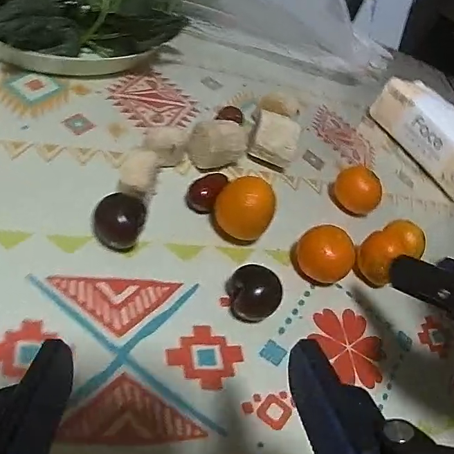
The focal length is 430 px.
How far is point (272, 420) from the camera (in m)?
0.174
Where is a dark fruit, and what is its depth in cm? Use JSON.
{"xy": [255, 292], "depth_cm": 19.4}
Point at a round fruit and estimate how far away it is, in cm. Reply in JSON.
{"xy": [244, 211], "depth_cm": 21.7}
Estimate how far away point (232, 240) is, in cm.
23.9
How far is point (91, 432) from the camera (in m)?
0.150
